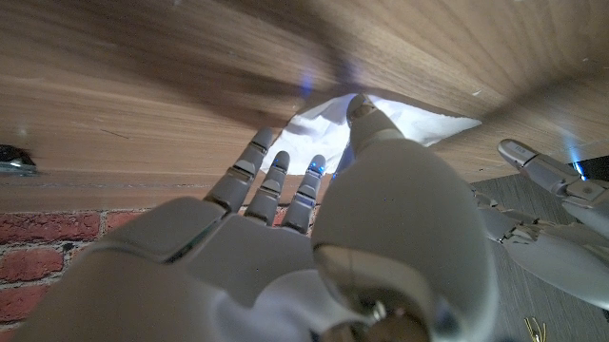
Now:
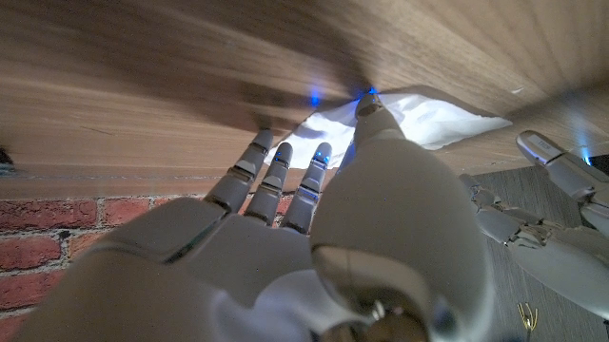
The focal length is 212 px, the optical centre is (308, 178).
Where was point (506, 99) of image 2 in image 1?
[470, 101]
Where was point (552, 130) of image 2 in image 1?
[523, 133]
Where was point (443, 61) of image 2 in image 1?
[406, 66]
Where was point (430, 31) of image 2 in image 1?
[389, 42]
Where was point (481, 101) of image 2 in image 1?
[449, 103]
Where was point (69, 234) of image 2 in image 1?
[73, 246]
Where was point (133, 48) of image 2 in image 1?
[156, 58]
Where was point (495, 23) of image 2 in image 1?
[438, 35]
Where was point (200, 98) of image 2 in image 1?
[206, 101]
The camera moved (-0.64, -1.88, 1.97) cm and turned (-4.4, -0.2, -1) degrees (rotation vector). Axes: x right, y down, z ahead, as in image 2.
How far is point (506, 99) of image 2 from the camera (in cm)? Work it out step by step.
Match in image 1: (470, 101)
Lens distortion: small
Corrected for the turn = (470, 101) rotated by (4.4, 0.2, 1) degrees = (478, 85)
Parallax in x = 478 - 506 = -28 px
Pixels from centre = 478 - 308 = 170 px
Depth = (focal length · move right - pixels from centre · move ahead) / parallax = (212 · (-0.64) - 170 · 1.97) / (-28) = (-135.68 - 334.9) / (-28) = -470.58 / (-28) = 16.8 cm
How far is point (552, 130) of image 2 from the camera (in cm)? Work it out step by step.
Match in image 1: (523, 133)
Lens distortion: small
Corrected for the turn = (523, 133) rotated by (4.4, 0.2, 1) degrees = (530, 119)
Parallax in x = 530 - 552 = -22 px
Pixels from centre = 530 - 308 = 222 px
Depth = (focal length · move right - pixels from centre · move ahead) / parallax = (212 · (-0.64) - 222 · 1.97) / (-22) = (-135.68 - 437.34) / (-22) = -573.02 / (-22) = 26.0 cm
